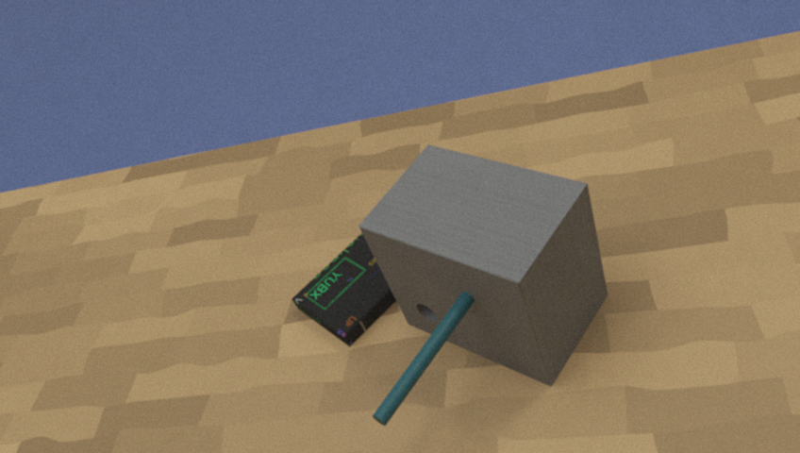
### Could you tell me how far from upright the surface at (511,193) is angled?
90°

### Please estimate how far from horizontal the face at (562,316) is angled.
90°

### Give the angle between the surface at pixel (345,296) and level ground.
0°

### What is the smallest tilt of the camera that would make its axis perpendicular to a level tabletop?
47°

